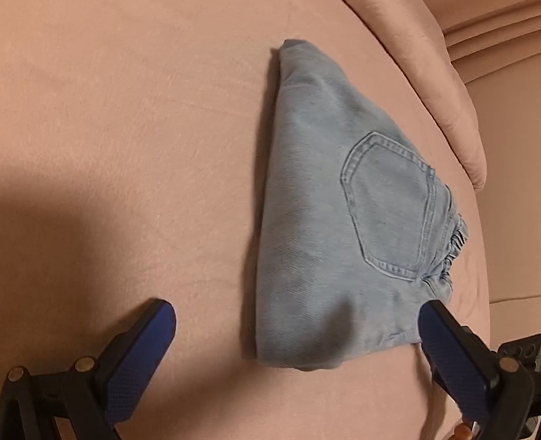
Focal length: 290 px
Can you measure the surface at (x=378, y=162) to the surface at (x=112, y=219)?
16.2 centimeters
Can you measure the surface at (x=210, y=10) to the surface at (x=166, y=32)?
4.8 centimeters
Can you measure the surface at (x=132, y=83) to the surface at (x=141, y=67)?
1.2 centimeters
